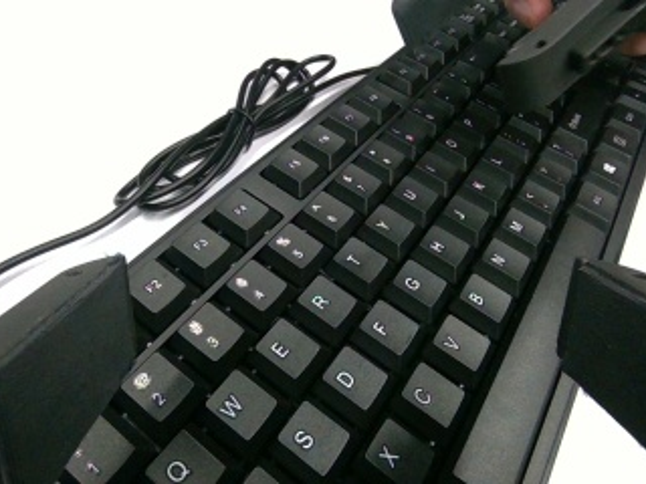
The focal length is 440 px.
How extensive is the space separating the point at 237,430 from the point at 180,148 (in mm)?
114

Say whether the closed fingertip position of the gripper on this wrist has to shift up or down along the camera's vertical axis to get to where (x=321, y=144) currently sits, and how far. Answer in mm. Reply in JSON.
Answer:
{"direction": "up", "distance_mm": 45}

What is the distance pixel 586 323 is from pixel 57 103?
22.2cm

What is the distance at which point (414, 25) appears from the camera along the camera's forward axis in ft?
0.801

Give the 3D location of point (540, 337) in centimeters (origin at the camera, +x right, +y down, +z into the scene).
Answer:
(6.6, 2.9, 13.5)

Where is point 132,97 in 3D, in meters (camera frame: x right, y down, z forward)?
(-0.092, -0.070, 0.207)

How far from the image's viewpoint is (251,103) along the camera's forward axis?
200mm

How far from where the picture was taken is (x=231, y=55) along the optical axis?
0.240 metres

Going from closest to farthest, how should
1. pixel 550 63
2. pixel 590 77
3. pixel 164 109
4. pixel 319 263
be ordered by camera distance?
pixel 319 263, pixel 550 63, pixel 164 109, pixel 590 77

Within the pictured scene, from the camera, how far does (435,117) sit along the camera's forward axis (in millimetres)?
192

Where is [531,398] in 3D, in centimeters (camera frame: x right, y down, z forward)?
(5.8, 4.3, 12.3)

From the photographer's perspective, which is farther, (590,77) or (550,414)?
(590,77)

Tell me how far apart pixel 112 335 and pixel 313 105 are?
0.553 feet

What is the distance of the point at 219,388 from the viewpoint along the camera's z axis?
0.110 meters

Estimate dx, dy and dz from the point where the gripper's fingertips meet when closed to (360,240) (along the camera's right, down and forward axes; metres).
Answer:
(0.007, -0.008, 0.031)

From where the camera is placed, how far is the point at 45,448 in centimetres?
6.2

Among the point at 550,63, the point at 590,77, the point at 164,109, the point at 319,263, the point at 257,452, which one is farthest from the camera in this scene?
the point at 590,77

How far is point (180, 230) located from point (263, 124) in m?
0.079

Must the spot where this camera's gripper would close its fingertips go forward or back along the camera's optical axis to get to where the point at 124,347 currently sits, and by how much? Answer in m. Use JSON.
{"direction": "back", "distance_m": 0.030}

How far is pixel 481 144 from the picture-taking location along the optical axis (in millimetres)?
188

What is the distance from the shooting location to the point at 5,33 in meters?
0.227

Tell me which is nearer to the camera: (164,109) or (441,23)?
(164,109)

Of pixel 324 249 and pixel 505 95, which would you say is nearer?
pixel 324 249

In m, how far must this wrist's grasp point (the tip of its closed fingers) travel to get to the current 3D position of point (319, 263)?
0.027

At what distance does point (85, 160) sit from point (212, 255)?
89 millimetres

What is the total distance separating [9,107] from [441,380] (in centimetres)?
21.3

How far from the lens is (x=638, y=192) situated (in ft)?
0.624
